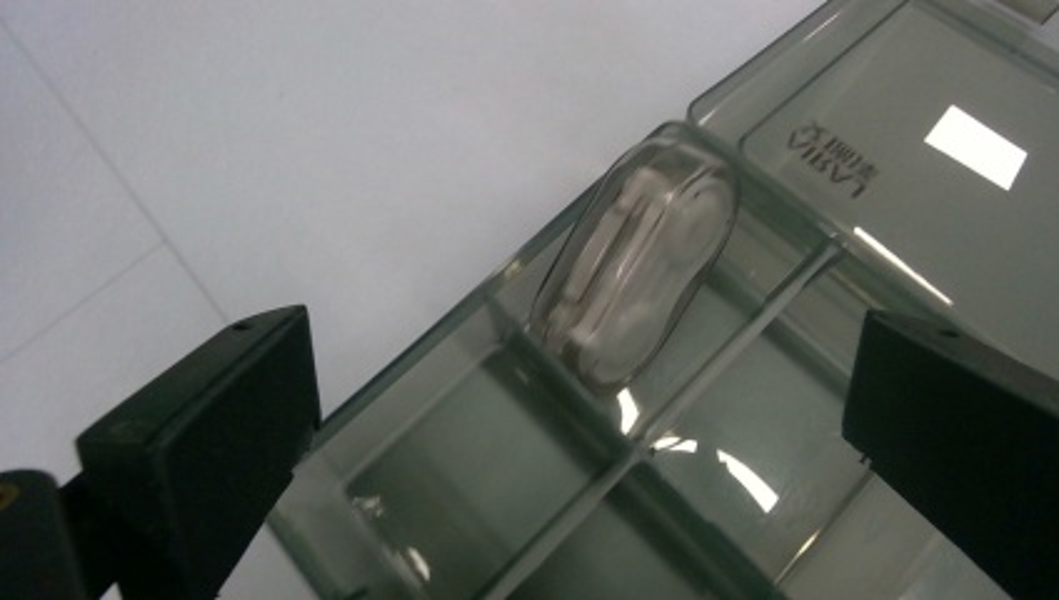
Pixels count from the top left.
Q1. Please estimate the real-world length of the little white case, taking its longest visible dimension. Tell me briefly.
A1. It's about 5.8 cm long.

